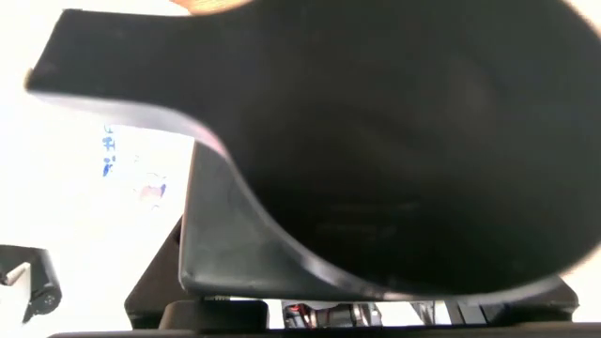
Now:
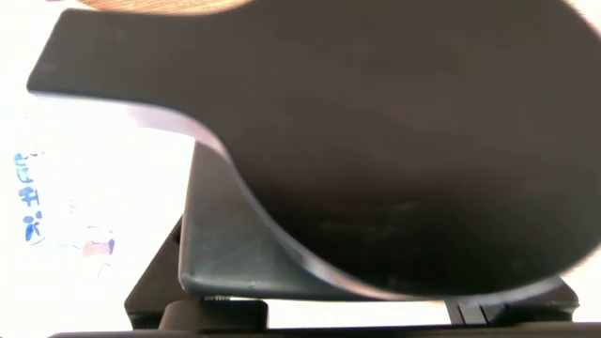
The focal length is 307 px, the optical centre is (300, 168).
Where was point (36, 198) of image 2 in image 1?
[113, 146]
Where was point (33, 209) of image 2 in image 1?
[110, 153]
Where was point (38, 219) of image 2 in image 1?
[113, 161]
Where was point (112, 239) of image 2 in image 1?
[164, 184]
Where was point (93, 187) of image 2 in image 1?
[157, 140]
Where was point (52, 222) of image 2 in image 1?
[121, 166]
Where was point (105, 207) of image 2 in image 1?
[164, 157]
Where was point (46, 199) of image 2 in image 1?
[120, 148]
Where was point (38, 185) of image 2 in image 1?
[116, 137]
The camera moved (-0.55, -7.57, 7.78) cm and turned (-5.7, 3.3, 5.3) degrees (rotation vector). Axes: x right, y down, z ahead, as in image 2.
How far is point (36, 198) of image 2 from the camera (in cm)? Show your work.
In image 1: (113, 146)
Lens distortion: small
Corrected for the turn = (113, 146) rotated by (5.7, -3.3, -5.3) degrees = (83, 133)
Shift in y = 133 - 198 = -65 px
Pixels from centre = 133 - 168 = -35 px
Depth = (focal length * move down - pixels from centre * move ahead) / shift = (307 * (-7.57) - (-35) * 7.78) / (-65) = (-2323.99 - (-272.3)) / (-65) = -2051.69 / (-65) = 31.6 cm
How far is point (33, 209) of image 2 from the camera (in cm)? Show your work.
In image 1: (110, 153)
Lens distortion: small
Corrected for the turn = (110, 153) rotated by (5.7, -3.3, -5.3) degrees = (81, 140)
Shift in y = 140 - 209 = -69 px
Pixels from centre = 140 - 168 = -28 px
Depth = (focal length * move down - pixels from centre * move ahead) / shift = (307 * (-7.57) - (-28) * 7.78) / (-69) = (-2323.99 - (-217.84)) / (-69) = -2106.15 / (-69) = 30.5 cm
